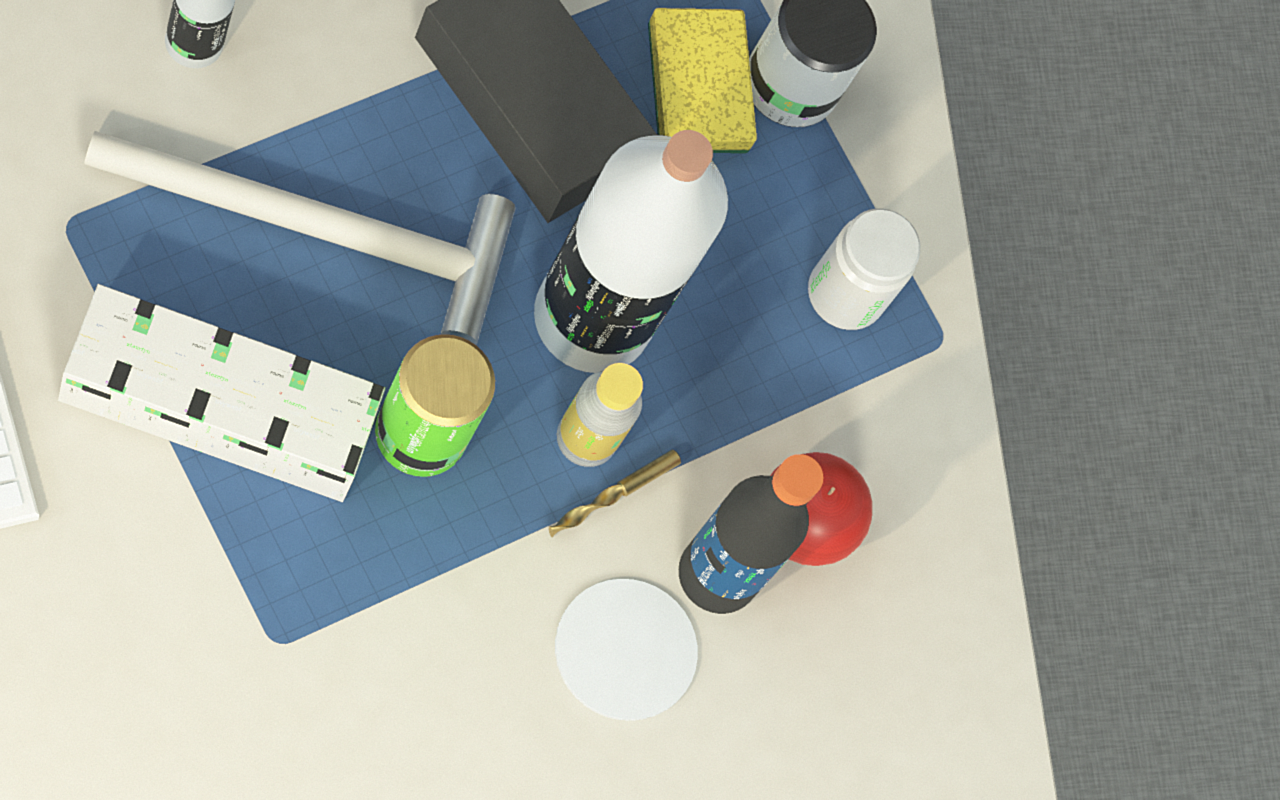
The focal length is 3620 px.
From the camera, how far is the sponge at x=703, y=76?
1) 16.2 ft 2) 8.8 ft
=> 2) 8.8 ft
Quick one: depth of the point at x=548, y=309?
1) 4.1 ft 2) 8.5 ft 3) 17.3 ft 4) 35.5 ft
=> 2) 8.5 ft
Is the separation between the box at x=220, y=393 and the camera under 3.5 ft?
1) No 2) Yes
=> 1) No
What's the depth to the bottle at x=601, y=415?
1) 8.2 ft 2) 15.3 ft
=> 1) 8.2 ft
